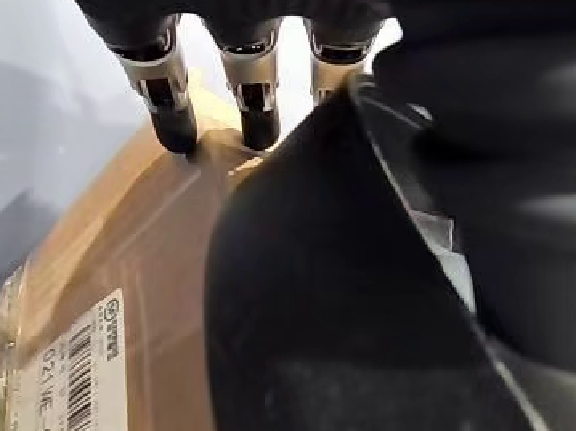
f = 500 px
Input: The point at [389, 130] — depth? I need it in cm. Reply in plain English.
Output: 9 centimetres, roughly.
Input: the camera and the point at [522, 407] less than 3 centimetres apart?
Output: No.
Input: What's the z-distance of the point at [251, 253] from the camera? I need it in cm. Reply in plain English.
Output: 9 centimetres.
Input: Distance from the point at [416, 167] to the point at [522, 407]? I need it in cm. Reply in plain English.
Output: Best guess: 3 centimetres.
Input: Work out how far the point at [312, 322] is from the camera's viewpoint. I need it in cm. Reply in plain English.
Output: The point at [312, 322] sits about 8 centimetres away.
Input: How far does the point at [389, 130] sit from the point at [304, 284]? I need it in cm. Reply in plain English.
Output: Looks like 3 centimetres.
Input: I need to know if the point at [228, 346] is closer than 5 centimetres to the camera.
Output: No.
Input: What's the depth of the point at [304, 284] in this frame? I need it in cm. Reply in plain English.
Output: Estimated at 8 centimetres.
